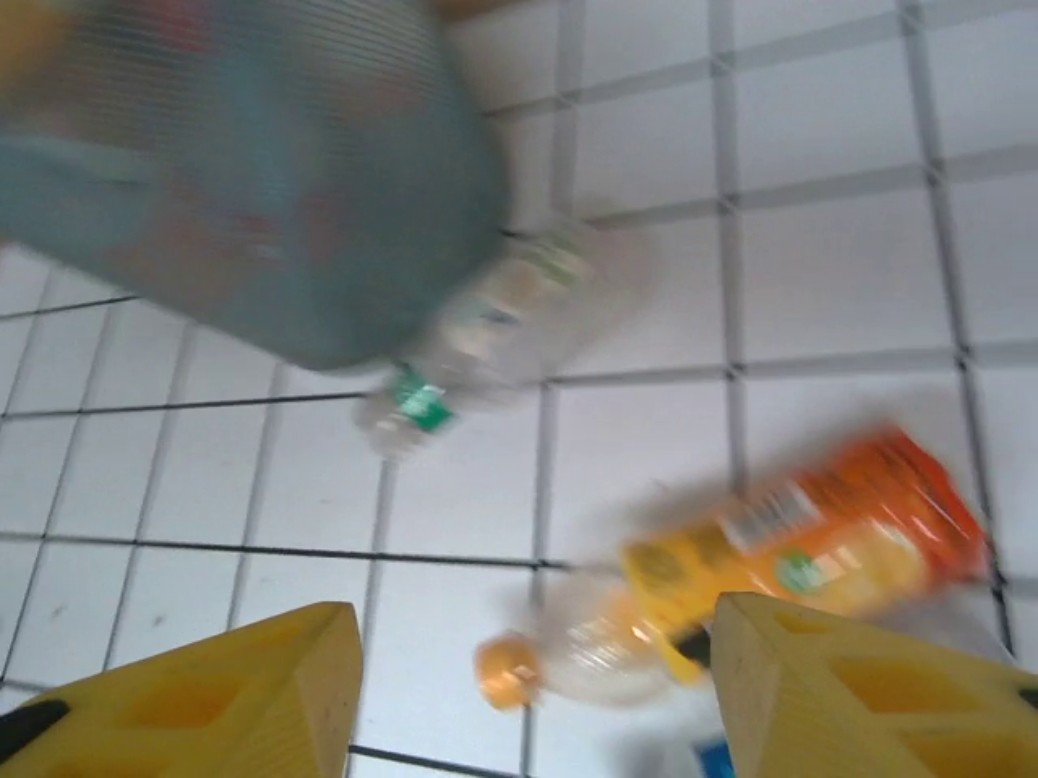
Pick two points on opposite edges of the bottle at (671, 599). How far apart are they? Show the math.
Real size ~ 20.0 cm
Edges: (477, 673), (955, 493)
Apparent size = sqrt((955 - 477)**2 + (673 - 493)**2) = 511 px
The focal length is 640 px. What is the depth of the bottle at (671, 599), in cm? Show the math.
Distance from the camera = focal length * real size / apparent size = 640 * 20.0 / 511 = 25.0 cm
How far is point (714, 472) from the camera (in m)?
0.313
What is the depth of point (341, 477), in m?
0.396
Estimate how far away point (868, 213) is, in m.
0.325
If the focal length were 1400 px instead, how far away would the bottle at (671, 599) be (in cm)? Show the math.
Distance from the camera = focal length * real size / apparent size = 1400 * 20.0 / 511 = 54.8 cm
